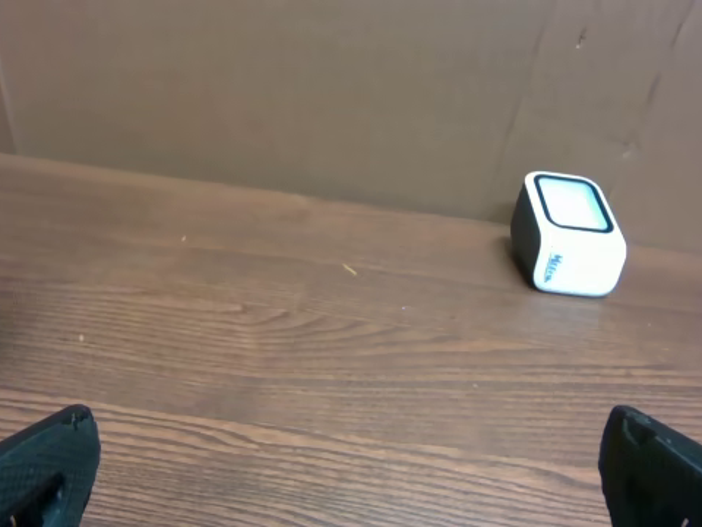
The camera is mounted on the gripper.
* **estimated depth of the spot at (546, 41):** 529 mm
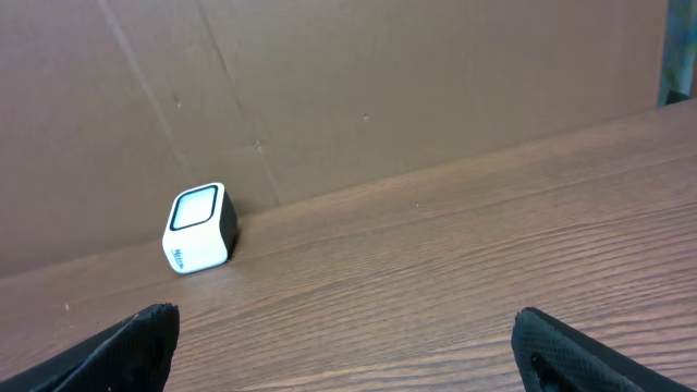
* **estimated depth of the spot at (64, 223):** 696 mm
